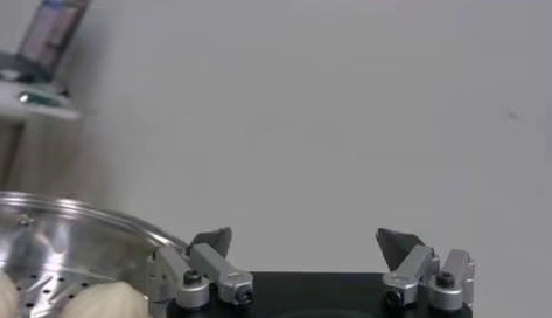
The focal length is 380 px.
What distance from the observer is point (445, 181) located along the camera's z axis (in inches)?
16.32

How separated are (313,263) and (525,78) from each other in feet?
1.096

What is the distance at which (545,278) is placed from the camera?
1.120 ft

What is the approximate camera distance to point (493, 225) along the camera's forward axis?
1.235ft

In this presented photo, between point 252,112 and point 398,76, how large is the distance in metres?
0.260

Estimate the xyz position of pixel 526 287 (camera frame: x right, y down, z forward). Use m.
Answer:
(0.234, 0.119, 0.351)

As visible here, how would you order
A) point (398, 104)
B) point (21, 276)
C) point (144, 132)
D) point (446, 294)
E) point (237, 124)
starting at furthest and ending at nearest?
1. point (144, 132)
2. point (237, 124)
3. point (398, 104)
4. point (21, 276)
5. point (446, 294)

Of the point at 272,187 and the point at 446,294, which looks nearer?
the point at 446,294

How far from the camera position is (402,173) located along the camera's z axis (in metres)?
0.450

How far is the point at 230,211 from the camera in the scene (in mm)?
648

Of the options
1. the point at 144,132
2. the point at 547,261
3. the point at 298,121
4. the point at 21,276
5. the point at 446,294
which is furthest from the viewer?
the point at 144,132

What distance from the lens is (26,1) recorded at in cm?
133.6

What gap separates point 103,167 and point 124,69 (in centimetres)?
25.9

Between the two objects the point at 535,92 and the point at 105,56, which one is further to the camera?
the point at 105,56

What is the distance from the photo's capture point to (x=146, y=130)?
0.874 metres

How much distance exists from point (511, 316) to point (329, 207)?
0.767 feet

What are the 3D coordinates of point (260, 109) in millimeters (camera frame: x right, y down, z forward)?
(-25, -82, 632)

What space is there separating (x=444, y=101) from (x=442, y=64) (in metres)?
0.044

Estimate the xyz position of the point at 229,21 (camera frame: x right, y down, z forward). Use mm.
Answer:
(-90, -264, 730)

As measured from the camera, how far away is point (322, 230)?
20.37 inches

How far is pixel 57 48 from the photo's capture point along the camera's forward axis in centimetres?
105.1

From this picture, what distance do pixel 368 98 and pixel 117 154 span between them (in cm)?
68.5

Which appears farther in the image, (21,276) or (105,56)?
(105,56)
